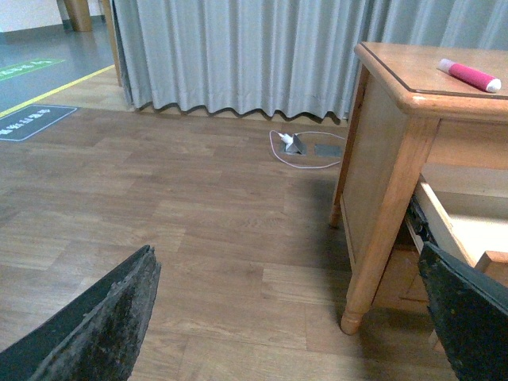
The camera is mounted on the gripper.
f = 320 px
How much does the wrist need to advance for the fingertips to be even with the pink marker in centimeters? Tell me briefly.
Roughly 31.7 cm.
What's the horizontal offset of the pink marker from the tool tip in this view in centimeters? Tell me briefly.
It's 26.6 cm to the right.
